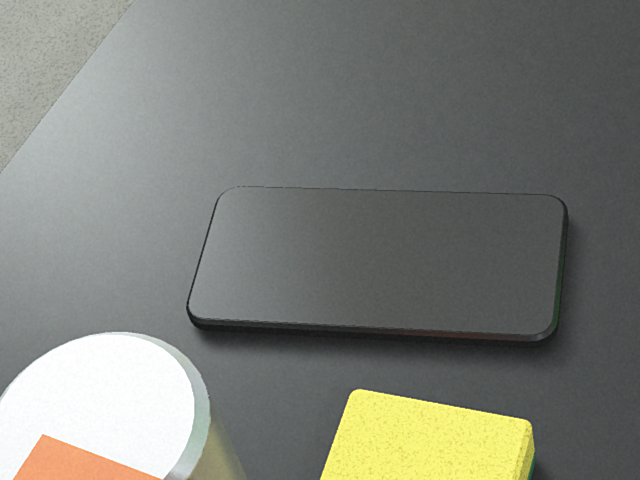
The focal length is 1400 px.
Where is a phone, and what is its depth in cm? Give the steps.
Location: (383, 265)
Edge pixels: (201, 253), (563, 272)
Size in pixels = √((563 - 201)² + (272 - 253)²) = 362 px
Physical size ≈ 15.5 cm
Distance from the camera = focal length × physical size / size in pixels = 1400 × 15.5 / 362 = 59.9 cm
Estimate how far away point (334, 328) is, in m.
0.57
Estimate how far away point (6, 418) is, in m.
0.44
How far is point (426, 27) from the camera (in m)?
0.68
